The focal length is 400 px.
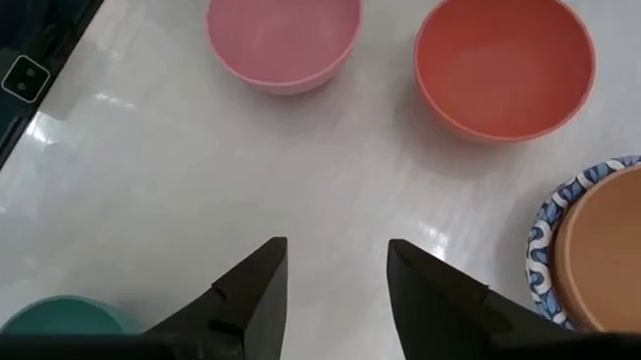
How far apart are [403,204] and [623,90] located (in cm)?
26.0

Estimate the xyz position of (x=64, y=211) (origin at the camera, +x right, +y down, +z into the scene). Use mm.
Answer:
(-284, 35, 425)

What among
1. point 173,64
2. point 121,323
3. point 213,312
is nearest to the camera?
point 213,312

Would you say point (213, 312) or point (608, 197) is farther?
point (608, 197)

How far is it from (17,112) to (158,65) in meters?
0.177

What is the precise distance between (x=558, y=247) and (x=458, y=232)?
96 mm

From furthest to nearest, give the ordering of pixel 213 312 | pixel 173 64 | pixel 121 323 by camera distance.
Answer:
1. pixel 173 64
2. pixel 121 323
3. pixel 213 312

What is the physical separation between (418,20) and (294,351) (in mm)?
383

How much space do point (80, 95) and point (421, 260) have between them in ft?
1.622

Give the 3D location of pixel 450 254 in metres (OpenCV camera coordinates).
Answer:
(0.129, 0.075, 0.405)

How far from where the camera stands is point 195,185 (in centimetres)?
42.8

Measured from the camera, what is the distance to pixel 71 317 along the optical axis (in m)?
0.362

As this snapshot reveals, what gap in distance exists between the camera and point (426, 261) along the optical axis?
0.089 m

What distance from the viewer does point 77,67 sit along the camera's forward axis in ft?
1.534

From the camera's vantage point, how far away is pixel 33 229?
421mm

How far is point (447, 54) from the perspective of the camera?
0.411 m

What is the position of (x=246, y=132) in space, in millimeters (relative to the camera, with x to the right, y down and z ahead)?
(-82, -52, 439)

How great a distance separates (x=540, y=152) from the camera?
0.424 m

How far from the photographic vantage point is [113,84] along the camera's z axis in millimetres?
460

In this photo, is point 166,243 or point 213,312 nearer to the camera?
point 213,312

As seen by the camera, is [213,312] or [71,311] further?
[71,311]

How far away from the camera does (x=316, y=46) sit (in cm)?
43.0

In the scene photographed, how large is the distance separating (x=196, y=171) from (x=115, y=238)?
11.3cm
